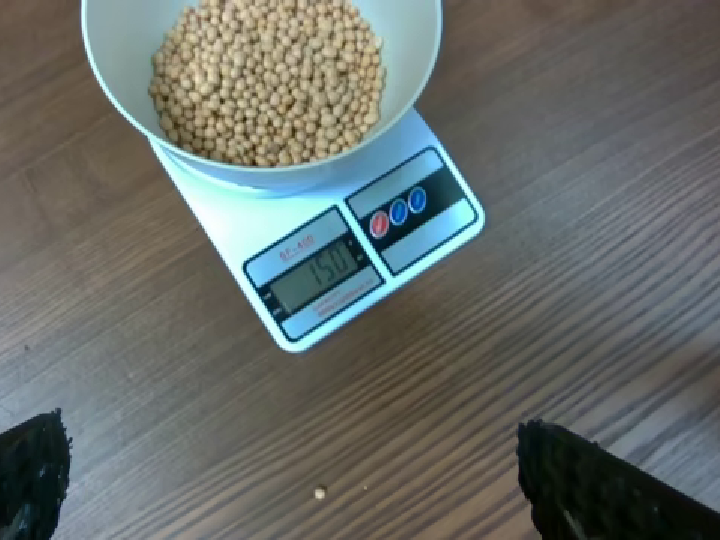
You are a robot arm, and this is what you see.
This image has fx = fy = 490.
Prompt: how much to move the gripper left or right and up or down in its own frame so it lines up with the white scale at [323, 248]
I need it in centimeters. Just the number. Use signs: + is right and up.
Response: [1.1, -4.3]

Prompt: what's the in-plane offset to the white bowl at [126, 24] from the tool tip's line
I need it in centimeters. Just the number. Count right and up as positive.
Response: [-9.3, 7.7]

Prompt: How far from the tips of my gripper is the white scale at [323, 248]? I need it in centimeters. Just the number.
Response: 20.1

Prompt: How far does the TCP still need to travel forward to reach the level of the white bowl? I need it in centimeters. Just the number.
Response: 21.1

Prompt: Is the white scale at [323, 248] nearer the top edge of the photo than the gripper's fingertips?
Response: yes

